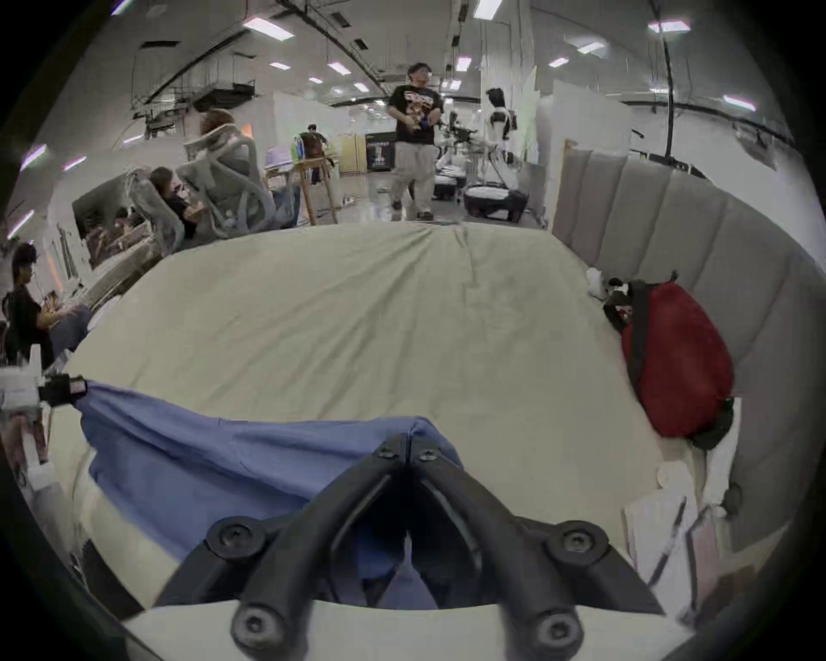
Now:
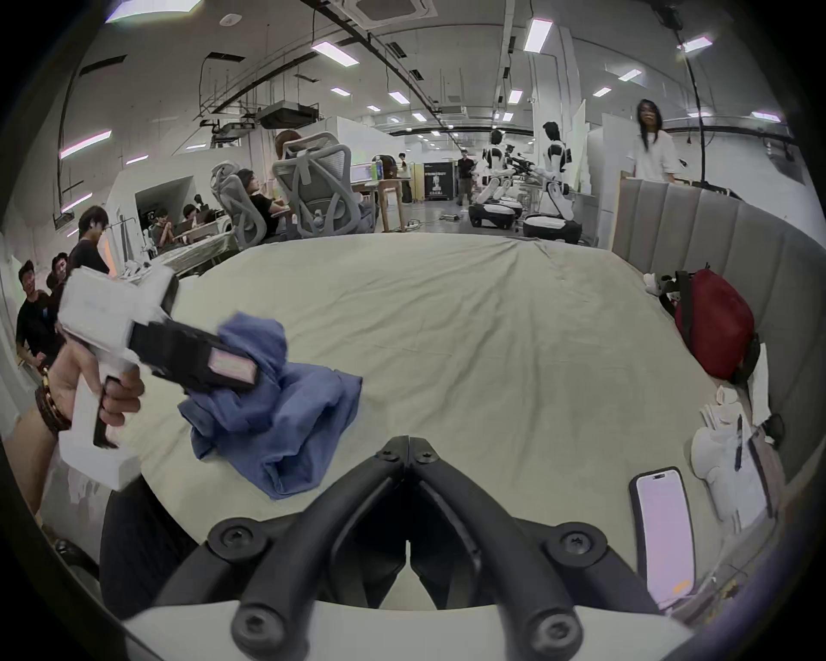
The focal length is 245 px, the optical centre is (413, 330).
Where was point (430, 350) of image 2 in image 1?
[268, 428]
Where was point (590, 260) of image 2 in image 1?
[521, 250]
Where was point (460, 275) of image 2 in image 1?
[340, 294]
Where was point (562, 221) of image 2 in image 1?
[505, 191]
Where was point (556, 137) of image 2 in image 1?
[501, 104]
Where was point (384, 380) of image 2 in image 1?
hidden
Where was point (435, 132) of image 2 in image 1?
[379, 101]
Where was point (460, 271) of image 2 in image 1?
[342, 287]
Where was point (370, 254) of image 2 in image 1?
[260, 267]
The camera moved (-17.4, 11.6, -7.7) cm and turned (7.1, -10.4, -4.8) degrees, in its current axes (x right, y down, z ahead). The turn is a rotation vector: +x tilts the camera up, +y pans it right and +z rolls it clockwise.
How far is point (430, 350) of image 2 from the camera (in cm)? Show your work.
In image 1: (268, 428)
Lens distortion: too large to triangulate
Estimated depth ≈ 35.6 cm
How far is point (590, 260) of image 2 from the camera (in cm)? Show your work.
In image 1: (521, 250)
Lens distortion: too large to triangulate
Estimated depth ≈ 70.6 cm
